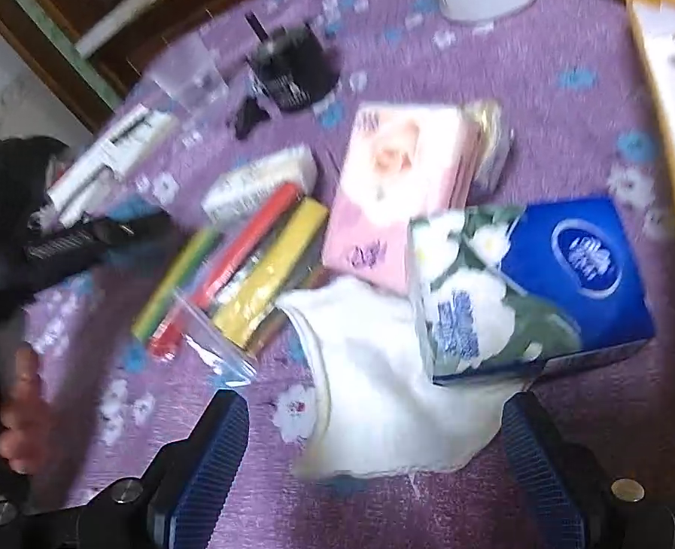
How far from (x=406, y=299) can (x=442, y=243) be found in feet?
0.15

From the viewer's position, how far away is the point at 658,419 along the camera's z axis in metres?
0.12

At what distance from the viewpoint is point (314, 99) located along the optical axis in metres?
0.35

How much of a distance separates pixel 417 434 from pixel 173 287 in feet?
0.56

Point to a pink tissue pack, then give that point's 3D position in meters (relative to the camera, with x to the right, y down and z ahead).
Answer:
[404, 189], at (0.026, -0.034, 0.179)

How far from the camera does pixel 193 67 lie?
1.449 feet

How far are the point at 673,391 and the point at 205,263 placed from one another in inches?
8.99

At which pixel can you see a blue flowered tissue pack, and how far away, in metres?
(532, 279), 0.128 metres

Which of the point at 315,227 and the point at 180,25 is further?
the point at 180,25

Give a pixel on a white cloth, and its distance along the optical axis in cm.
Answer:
[381,407], 14.8 cm

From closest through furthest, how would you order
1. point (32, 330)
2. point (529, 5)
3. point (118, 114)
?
1. point (529, 5)
2. point (32, 330)
3. point (118, 114)

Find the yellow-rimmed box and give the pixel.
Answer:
(660, 76)

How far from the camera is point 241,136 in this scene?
0.37 meters

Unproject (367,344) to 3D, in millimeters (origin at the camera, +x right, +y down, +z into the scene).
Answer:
(11, 26, 168)

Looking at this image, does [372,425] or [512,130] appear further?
[512,130]

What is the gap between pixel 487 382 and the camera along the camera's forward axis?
0.14 metres

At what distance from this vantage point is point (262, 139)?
14.05 inches

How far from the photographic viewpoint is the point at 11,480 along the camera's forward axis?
0.20m

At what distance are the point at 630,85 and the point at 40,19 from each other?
1.88m

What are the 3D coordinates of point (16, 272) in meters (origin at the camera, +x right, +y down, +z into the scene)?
(-0.160, -0.001, 0.190)

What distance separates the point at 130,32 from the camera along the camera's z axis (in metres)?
1.26
